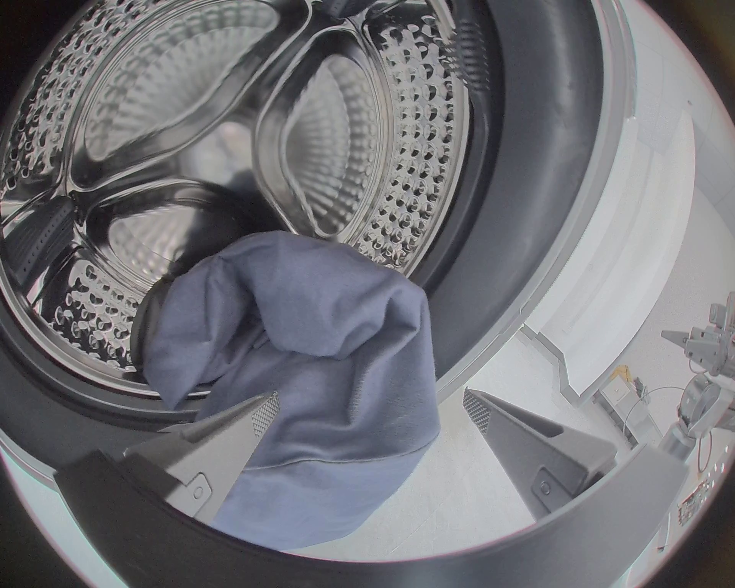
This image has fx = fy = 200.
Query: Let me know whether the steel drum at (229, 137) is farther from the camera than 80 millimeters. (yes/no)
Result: Yes.
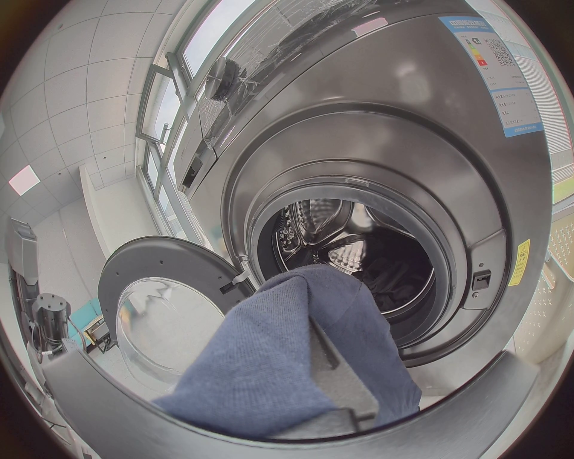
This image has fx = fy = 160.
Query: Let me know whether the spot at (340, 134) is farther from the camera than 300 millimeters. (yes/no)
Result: No.
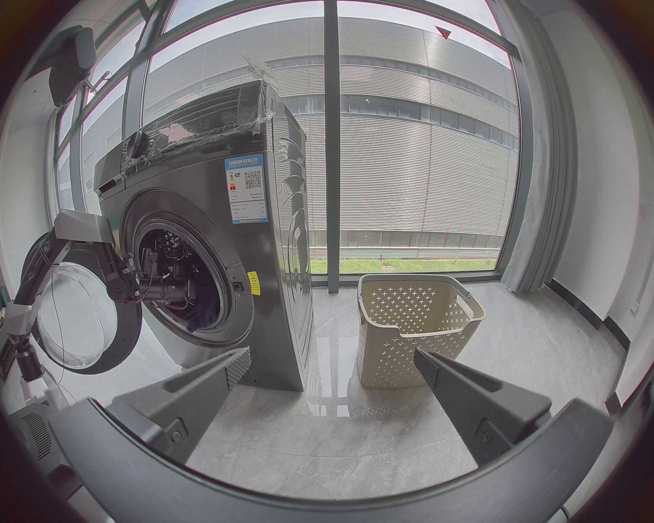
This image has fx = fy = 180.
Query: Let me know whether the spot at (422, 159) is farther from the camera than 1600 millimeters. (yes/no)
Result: No.
